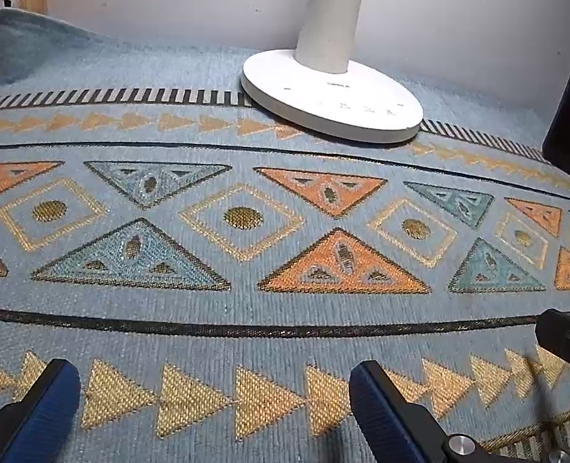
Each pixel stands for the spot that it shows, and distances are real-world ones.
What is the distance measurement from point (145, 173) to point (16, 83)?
196 millimetres

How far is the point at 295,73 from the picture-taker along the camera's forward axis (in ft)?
0.994

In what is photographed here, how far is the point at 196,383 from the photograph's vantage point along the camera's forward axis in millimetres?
123

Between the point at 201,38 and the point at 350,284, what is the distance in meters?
0.299

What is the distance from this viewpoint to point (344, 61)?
0.318 metres

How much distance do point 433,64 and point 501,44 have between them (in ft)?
0.342

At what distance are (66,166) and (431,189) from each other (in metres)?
0.228

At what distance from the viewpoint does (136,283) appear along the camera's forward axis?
14.7 centimetres

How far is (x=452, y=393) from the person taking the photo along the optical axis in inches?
5.53

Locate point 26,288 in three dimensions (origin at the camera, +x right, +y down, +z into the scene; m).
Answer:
(-0.106, 0.022, 0.132)

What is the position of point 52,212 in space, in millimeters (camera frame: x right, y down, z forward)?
(-113, -11, 165)

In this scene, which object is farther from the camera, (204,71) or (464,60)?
(464,60)

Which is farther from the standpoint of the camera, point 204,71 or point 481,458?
point 204,71

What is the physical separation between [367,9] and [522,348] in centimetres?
33.9

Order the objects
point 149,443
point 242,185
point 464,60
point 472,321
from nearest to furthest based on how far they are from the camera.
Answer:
point 149,443
point 472,321
point 242,185
point 464,60

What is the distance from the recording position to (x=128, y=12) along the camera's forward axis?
313mm

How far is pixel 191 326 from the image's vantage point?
0.457ft

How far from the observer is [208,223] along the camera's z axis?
181 mm

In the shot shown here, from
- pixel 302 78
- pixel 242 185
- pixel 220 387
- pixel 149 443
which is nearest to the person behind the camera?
pixel 149 443

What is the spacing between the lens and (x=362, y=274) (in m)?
0.177

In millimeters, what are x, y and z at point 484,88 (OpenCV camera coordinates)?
(260, -180, 420)

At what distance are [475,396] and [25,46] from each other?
15.52 inches

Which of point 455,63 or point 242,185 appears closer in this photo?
point 242,185
